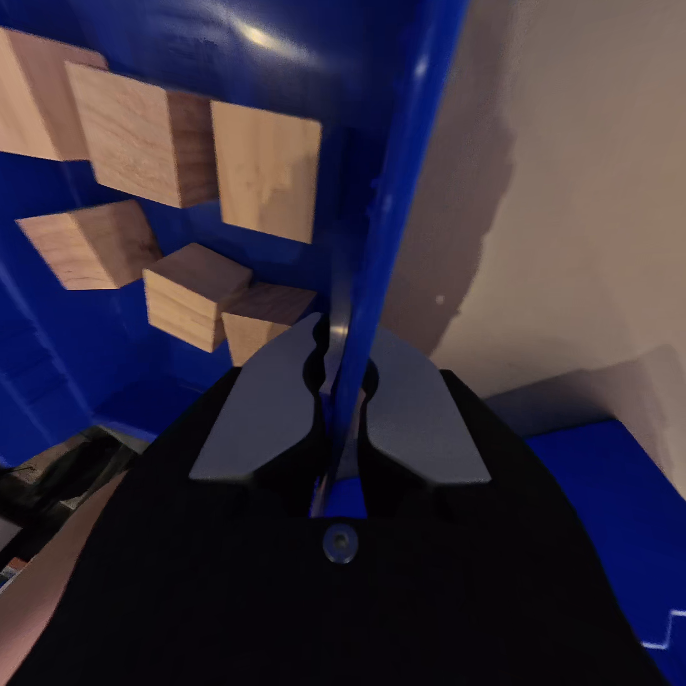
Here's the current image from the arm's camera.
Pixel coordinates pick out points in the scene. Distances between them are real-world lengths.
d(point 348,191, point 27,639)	39.6 cm.
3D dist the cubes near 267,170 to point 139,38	8.7 cm.
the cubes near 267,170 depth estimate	10.2 cm.
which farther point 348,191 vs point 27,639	Point 27,639.
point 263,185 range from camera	10.5 cm.
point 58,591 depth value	23.9 cm.
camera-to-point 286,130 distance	9.4 cm.
